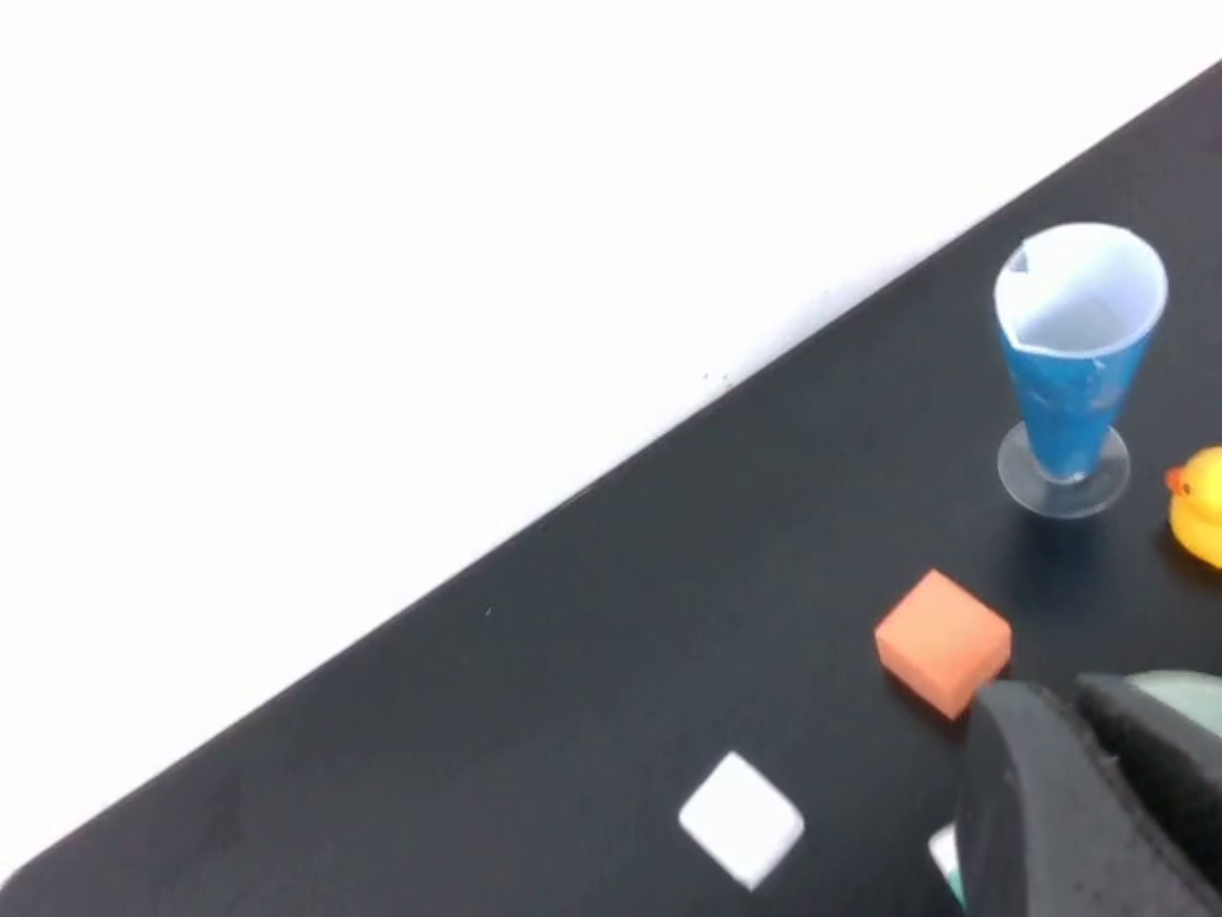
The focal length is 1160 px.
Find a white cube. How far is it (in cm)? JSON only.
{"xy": [736, 816], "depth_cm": 45.4}
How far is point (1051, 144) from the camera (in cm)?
59.5
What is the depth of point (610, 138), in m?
0.435
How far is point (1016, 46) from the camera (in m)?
0.525
